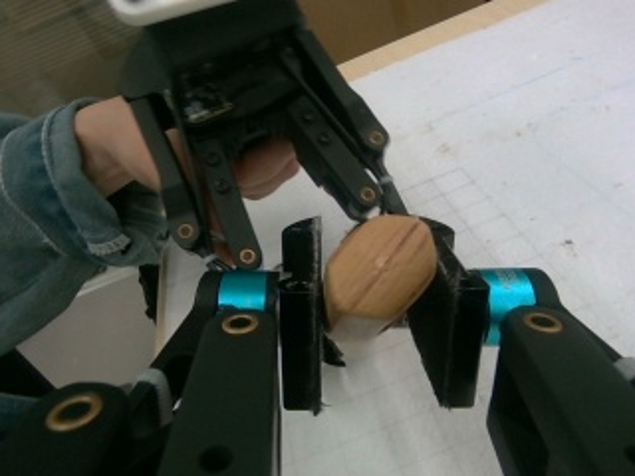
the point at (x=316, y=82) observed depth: 172 millimeters
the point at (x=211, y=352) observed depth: 61 millimeters
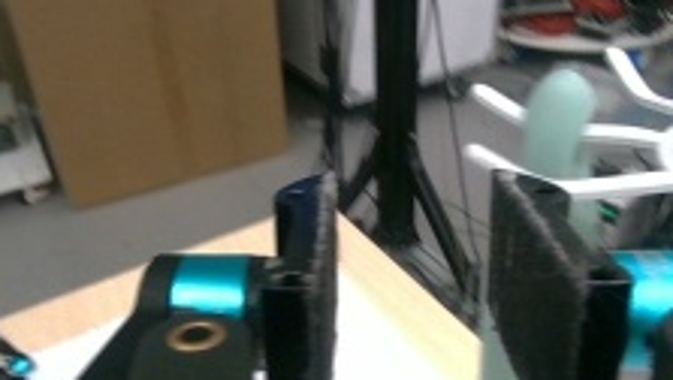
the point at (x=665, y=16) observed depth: 2933 millimeters
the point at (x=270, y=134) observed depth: 2242 millimeters
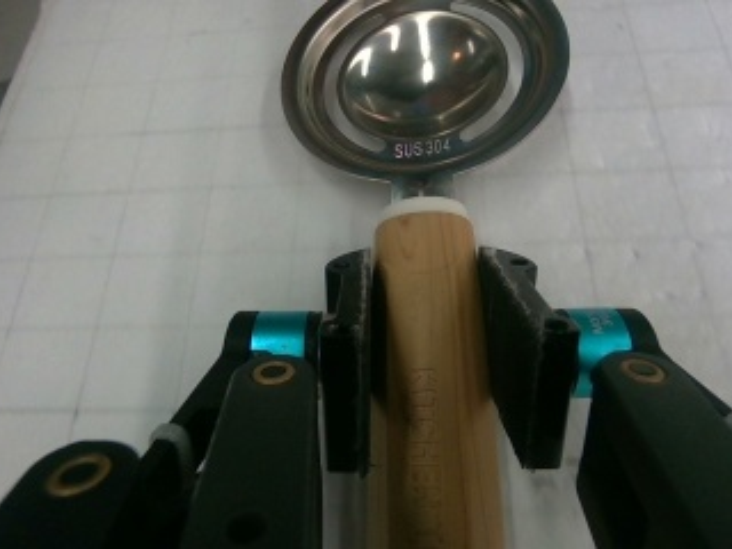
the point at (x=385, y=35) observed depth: 134 millimeters
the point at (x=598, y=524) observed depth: 70 millimeters
